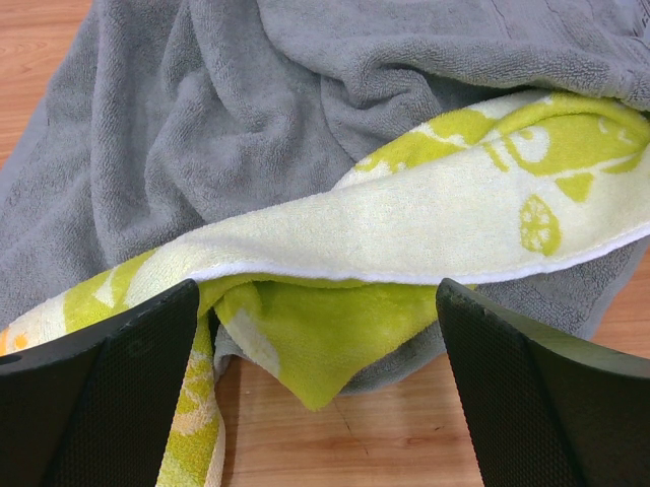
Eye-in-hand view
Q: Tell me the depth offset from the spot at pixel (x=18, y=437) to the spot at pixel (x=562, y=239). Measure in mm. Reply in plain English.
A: From the camera, the spot at pixel (x=562, y=239) is more distant than the spot at pixel (x=18, y=437) by 133 millimeters.
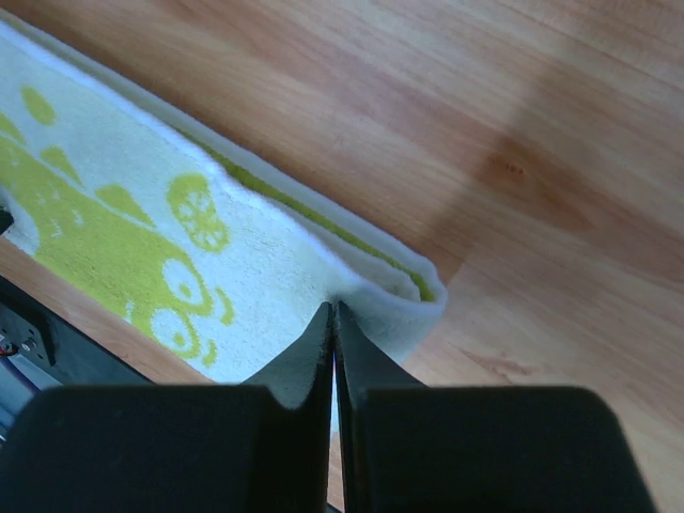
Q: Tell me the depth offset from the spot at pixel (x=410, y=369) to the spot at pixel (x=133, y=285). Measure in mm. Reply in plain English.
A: From the camera, the spot at pixel (x=133, y=285) is more distant than the spot at pixel (x=410, y=369) by 33 millimeters.
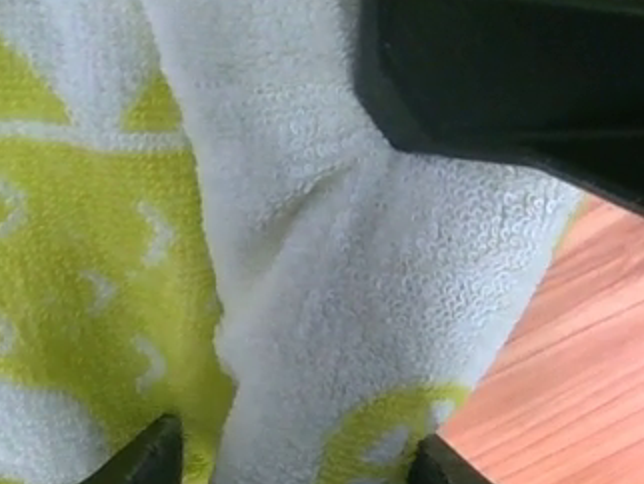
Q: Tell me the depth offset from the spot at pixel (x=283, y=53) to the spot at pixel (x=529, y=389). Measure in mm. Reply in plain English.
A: From the camera, the spot at pixel (x=529, y=389) is more distant than the spot at pixel (x=283, y=53) by 57 millimeters.
